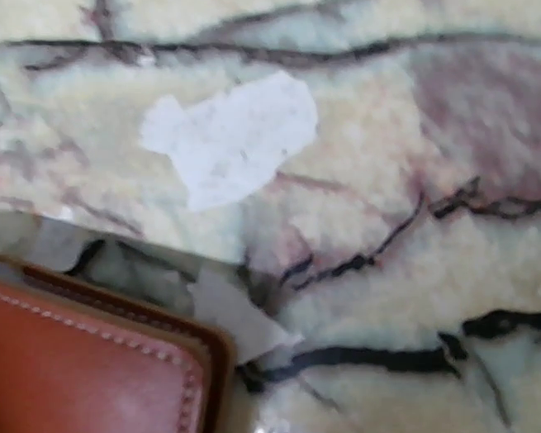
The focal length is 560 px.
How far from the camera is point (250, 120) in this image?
0.329ft

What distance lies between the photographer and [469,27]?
8.4cm

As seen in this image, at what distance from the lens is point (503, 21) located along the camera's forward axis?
8.2 centimetres

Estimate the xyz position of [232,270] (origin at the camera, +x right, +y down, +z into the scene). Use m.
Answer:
(-0.007, 0.010, 0.104)

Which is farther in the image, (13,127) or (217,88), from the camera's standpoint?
(13,127)

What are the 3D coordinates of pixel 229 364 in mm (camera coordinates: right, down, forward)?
(-7, 27, 101)

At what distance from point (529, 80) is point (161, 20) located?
0.234ft

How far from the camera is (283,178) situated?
0.099 meters

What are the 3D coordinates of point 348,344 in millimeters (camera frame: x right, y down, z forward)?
(14, 22, 95)

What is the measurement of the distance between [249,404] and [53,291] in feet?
0.160

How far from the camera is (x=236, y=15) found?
0.100 meters

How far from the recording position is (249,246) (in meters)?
0.102

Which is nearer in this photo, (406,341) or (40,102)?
(406,341)

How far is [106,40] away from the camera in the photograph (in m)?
0.112

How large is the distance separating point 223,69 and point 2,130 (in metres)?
0.062

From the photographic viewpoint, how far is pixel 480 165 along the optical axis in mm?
85

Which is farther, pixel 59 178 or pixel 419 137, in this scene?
pixel 59 178

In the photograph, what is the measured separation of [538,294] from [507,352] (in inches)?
0.43

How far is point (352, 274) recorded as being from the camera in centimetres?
9.5

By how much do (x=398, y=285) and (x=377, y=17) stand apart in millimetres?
45

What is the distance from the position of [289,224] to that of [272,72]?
27 mm
